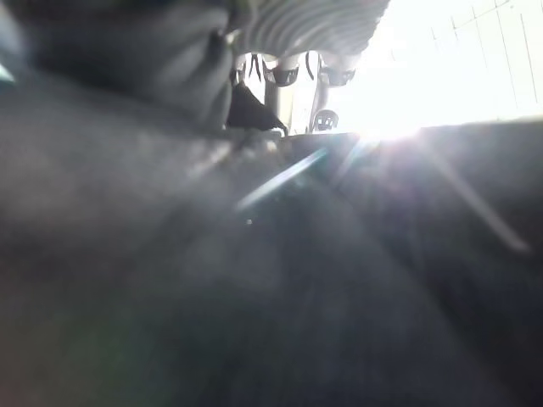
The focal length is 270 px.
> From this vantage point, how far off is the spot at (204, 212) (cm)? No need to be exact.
That's 6 centimeters.
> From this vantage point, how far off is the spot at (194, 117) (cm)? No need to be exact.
That's 7 centimeters.
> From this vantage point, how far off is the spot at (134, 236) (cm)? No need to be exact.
That's 6 centimeters.
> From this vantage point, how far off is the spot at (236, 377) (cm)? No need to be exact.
That's 5 centimeters.
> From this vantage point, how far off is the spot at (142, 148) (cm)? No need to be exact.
That's 6 centimeters.
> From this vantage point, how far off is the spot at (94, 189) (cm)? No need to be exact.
That's 6 centimeters.
